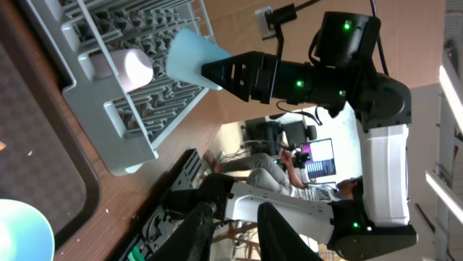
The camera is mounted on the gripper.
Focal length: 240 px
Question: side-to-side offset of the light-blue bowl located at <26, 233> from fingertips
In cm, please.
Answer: Left: 22.4 cm.

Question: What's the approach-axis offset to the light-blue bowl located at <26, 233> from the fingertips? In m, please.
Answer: 0.107 m.

